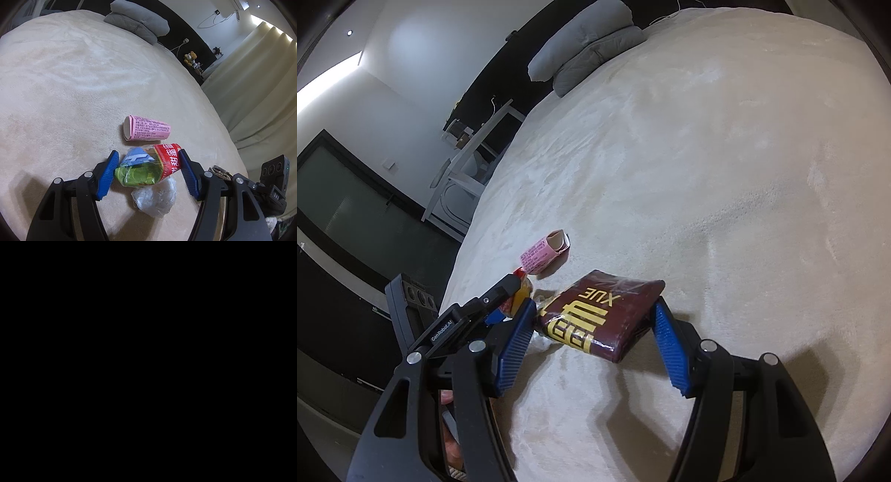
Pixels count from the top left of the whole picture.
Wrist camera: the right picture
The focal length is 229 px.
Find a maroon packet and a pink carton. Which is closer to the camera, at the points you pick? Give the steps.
Maroon packet: at (601, 315), depth ~ 10.2 cm
Pink carton: at (542, 256), depth ~ 24.8 cm
Depths: 10.2 < 24.8
Closer to the camera: maroon packet
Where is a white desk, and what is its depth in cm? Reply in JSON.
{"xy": [471, 149], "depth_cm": 107.3}
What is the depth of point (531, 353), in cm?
22.3
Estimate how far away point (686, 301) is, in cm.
14.5
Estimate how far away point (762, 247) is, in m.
0.12
